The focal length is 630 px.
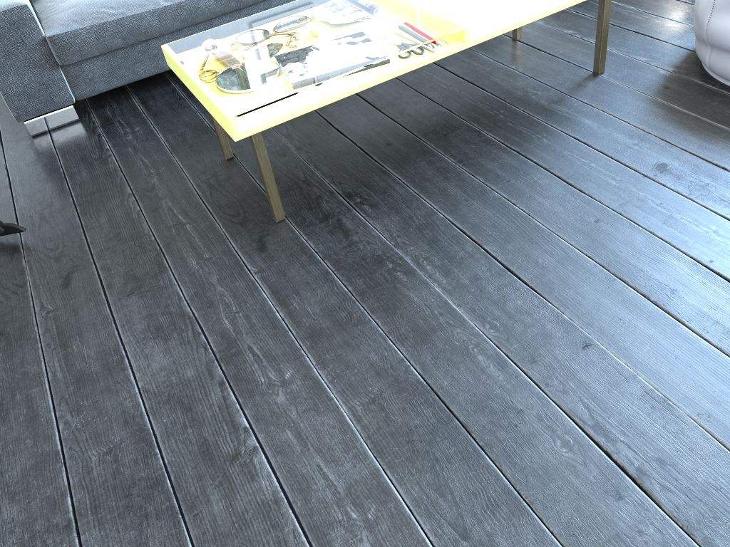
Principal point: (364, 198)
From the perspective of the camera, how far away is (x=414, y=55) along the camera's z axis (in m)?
1.71

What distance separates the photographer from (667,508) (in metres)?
1.03

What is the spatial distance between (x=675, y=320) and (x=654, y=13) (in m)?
1.64

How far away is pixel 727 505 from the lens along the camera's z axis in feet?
3.35

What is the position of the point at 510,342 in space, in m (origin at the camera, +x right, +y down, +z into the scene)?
(0.31, 0.31, 1.34)

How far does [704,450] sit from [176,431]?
100 centimetres

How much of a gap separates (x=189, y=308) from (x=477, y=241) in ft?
2.47

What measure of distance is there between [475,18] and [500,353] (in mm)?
9877

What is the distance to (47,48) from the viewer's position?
230cm

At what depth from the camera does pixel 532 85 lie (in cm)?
221

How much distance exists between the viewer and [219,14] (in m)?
2.55

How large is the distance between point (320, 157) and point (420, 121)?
14.3 inches

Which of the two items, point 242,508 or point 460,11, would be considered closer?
point 242,508

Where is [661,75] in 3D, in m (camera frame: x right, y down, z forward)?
(1.01, -0.42, 2.13)

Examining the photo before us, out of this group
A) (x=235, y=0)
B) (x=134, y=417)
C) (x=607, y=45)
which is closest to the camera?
(x=134, y=417)

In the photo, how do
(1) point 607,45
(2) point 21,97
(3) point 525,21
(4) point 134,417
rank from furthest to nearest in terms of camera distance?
1. (2) point 21,97
2. (1) point 607,45
3. (3) point 525,21
4. (4) point 134,417

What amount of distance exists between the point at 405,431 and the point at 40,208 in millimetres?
1449

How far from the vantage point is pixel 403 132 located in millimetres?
2075

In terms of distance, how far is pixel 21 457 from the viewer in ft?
4.22

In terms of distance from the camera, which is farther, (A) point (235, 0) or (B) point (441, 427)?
(A) point (235, 0)

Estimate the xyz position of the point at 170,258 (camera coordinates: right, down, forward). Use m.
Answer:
(-0.54, 0.17, 1.72)

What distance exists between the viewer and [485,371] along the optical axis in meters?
1.29

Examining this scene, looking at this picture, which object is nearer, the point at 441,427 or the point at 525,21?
the point at 441,427
